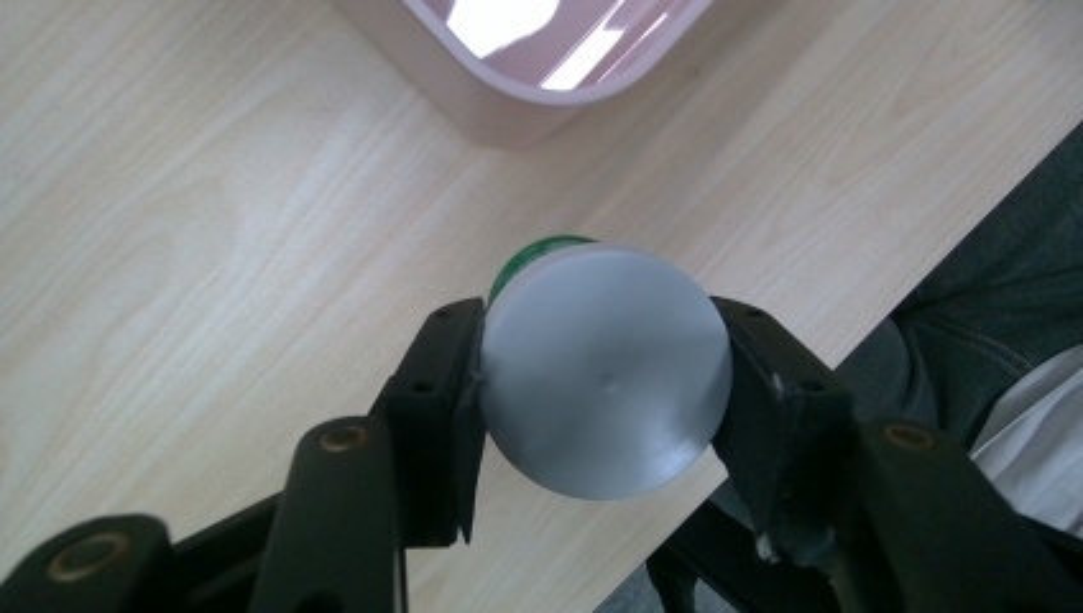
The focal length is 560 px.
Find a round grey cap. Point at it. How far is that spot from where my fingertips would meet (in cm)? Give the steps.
Where the fingertips would meet: pixel (591, 338), depth: about 11.2 cm
Round grey cap: pixel (604, 374), depth: about 8.9 cm
Forward = object depth - fingertip depth = 8.9 - 11.2 = -2.3 cm
Right of the fingertips: about 0.0 cm
Down from the fingertips: about 0.4 cm
Distance = sqrt(forward^2 + right^2 + down^2) = sqrt((-2.3)^2 + 0.0^2 + 0.4^2) = 2.3 cm
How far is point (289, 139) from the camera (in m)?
0.212
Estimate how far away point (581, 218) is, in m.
0.235
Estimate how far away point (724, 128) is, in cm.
23.7
